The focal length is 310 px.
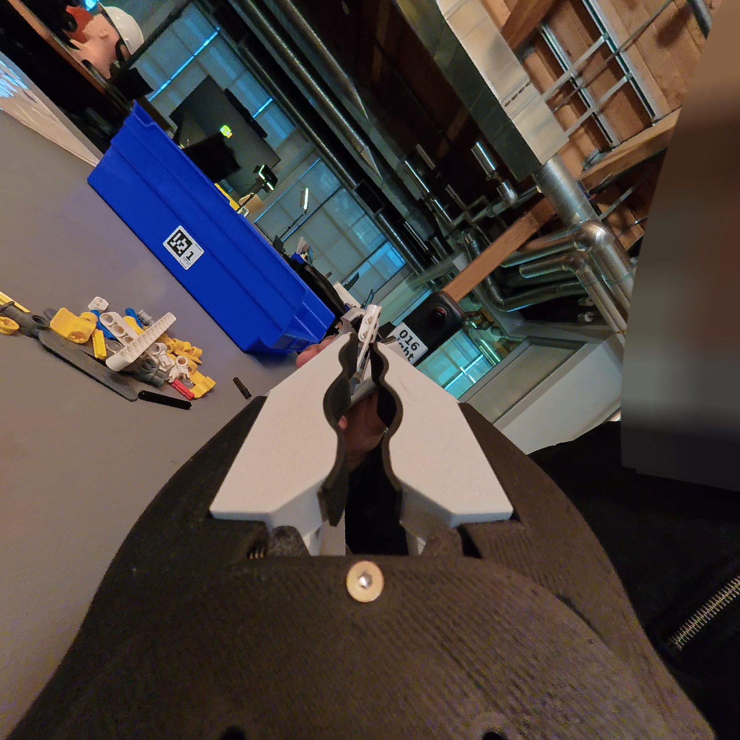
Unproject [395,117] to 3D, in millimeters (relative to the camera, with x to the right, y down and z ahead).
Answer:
(345, -3393, 4176)

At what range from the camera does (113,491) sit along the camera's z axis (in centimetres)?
12.0

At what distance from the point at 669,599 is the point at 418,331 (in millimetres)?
258

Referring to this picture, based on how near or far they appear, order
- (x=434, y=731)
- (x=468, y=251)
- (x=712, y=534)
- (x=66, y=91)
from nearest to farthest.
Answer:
1. (x=434, y=731)
2. (x=712, y=534)
3. (x=66, y=91)
4. (x=468, y=251)

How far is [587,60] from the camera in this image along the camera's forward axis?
91.03 inches

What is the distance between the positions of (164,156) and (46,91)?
8.008 ft

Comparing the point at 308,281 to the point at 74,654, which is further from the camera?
the point at 308,281

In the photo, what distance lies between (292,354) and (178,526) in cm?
50.4

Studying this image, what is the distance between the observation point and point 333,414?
9.4cm

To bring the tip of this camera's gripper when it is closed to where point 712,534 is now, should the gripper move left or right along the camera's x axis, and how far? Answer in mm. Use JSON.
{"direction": "right", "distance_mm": 234}

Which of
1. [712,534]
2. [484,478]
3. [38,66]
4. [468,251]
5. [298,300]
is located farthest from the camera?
[468,251]

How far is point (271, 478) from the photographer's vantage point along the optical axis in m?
0.071

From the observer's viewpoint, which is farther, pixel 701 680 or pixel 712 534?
pixel 712 534

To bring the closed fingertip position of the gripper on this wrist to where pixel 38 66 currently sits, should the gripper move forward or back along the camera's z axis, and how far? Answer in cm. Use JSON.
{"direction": "forward", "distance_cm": 143.0}

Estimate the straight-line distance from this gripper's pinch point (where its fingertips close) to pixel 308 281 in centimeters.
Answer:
154.9

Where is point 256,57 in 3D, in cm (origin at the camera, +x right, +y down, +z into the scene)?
(-178.4, -491.7, 488.1)

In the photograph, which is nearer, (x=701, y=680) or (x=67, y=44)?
(x=701, y=680)

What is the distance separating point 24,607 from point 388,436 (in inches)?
4.10

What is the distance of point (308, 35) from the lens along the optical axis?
3.758 m

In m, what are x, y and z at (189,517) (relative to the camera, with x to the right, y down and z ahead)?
(-0.037, 0.030, 0.063)

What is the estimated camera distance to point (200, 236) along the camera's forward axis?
1.122ft

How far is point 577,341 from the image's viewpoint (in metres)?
3.148

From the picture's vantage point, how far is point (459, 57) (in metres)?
2.130

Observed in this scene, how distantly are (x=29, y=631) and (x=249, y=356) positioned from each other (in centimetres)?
30.4

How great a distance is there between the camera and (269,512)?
2.51 inches

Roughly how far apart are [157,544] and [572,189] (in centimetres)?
309.0

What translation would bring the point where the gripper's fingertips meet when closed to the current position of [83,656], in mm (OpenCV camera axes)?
(-42, 57, -107)
